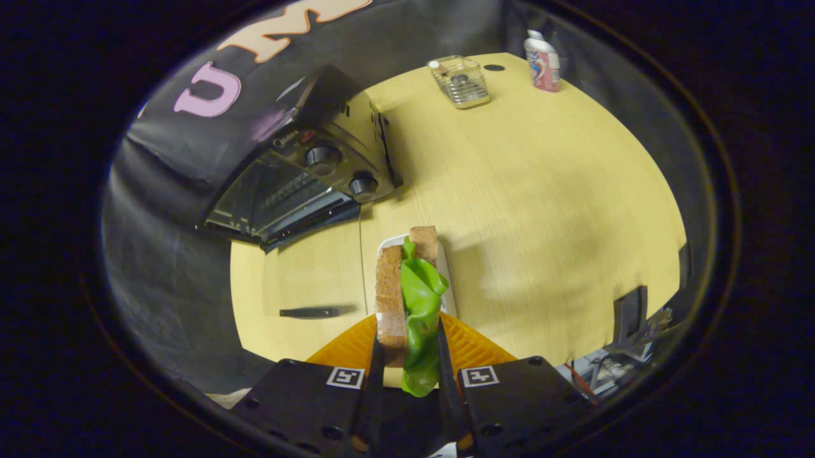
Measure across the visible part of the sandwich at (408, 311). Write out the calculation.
Real size ≈ 3.7 cm
Endpoints: (375, 311), (440, 311)
Size in pixels = 440 - 375 = 65 px
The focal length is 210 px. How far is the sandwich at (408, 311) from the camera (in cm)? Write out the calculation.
Distance = focal length * real size / size in pixels = 210 * 3.7 / 65 = 12.0 cm
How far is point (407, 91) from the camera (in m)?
0.396
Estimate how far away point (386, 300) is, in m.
0.114
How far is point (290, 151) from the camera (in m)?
0.169
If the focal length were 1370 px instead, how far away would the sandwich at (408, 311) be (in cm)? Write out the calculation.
Distance = focal length * real size / size in pixels = 1370 * 3.7 / 65 = 78.0 cm
